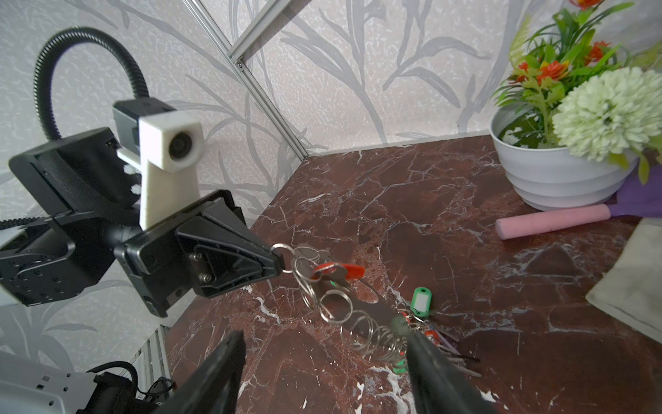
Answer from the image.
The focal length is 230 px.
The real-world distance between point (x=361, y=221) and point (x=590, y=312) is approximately 331 mm.
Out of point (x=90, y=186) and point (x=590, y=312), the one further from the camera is point (x=590, y=312).
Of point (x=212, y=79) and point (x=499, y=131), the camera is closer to point (x=499, y=131).
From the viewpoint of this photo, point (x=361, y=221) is 497 mm away.
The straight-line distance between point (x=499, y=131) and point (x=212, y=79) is 790 mm.
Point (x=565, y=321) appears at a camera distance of 232 mm.
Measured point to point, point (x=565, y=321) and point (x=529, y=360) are 52 mm apart.
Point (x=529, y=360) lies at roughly 229 mm from the camera.
